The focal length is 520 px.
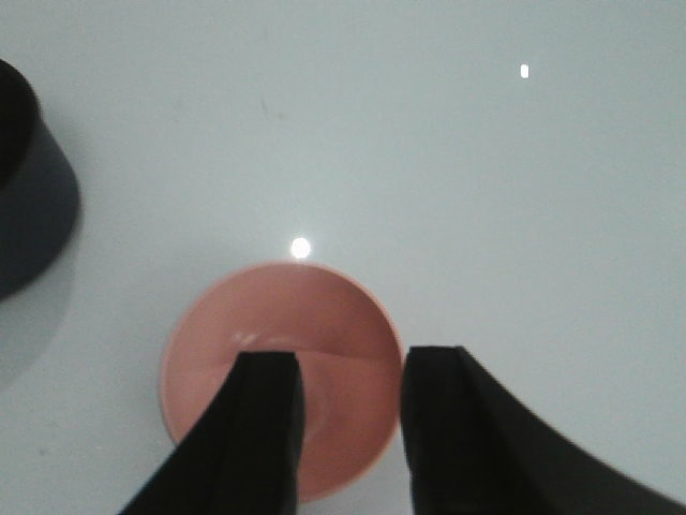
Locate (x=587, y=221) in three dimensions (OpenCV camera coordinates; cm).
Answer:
(18.7, -1.9, 41.2)

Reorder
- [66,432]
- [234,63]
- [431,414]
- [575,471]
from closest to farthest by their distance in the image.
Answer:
[575,471], [431,414], [66,432], [234,63]

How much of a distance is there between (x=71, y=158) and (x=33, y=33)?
174 mm

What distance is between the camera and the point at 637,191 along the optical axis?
1.408ft

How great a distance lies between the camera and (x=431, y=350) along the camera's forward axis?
109 mm

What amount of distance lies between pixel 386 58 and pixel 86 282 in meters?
0.33

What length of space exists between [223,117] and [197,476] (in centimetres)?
42.2

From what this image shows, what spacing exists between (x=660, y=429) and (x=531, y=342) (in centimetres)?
9.1

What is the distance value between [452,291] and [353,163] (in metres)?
0.14

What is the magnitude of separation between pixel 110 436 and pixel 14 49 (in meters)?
0.39

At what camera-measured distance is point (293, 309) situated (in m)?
0.32

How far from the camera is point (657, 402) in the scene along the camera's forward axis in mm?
340

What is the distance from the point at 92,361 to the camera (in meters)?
0.34

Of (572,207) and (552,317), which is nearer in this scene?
(552,317)

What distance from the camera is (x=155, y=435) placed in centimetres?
31.8

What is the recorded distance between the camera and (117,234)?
15.46 inches

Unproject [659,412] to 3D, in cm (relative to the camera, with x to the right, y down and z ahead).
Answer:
(19.8, 10.5, 33.7)

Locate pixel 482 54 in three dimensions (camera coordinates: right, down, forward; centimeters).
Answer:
(13.1, -18.6, 51.2)

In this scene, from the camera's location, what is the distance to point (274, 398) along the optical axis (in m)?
0.09

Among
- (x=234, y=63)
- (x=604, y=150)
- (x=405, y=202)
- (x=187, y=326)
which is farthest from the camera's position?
(x=234, y=63)

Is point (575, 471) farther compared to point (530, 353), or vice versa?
point (530, 353)

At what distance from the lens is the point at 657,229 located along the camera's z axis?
41.0cm

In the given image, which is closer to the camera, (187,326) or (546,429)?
(546,429)
